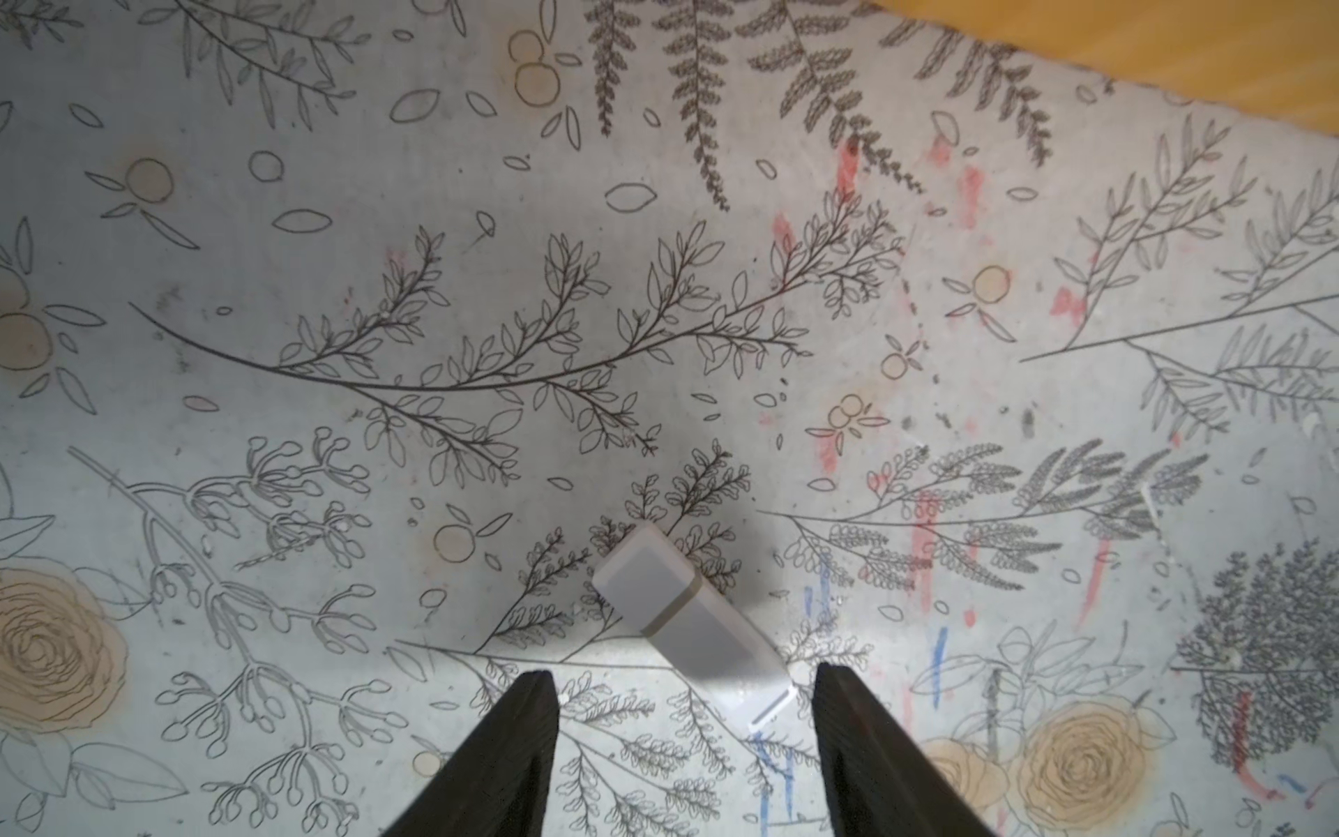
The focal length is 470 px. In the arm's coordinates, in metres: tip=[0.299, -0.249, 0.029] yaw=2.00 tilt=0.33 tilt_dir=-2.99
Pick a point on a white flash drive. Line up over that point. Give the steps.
White flash drive: at (657, 591)
Going straight down, the gripper lands at: (669, 644)
Offset right in the image ~ -0.002 m
Offset up in the image ~ 0.014 m
Image right, in the arm's axes = (cos(yaw), sin(yaw)) = (cos(2.00), sin(2.00)) = (-0.416, 0.909)
Image up, in the arm's axes = (-sin(yaw), cos(yaw)) = (-0.909, -0.416)
Move = offset right * image right + offset up * image up = -0.002 * (-0.416, 0.909) + 0.014 * (-0.909, -0.416) = (-0.012, -0.008) m
Goal = tip + move = (0.299, -0.249) + (-0.012, -0.008) = (0.287, -0.257) m
Distance to move = sqrt((-0.012)**2 + (-0.008)**2) = 0.014 m
Lined up already (within 0.02 m)? 0.014 < 0.02, so yes
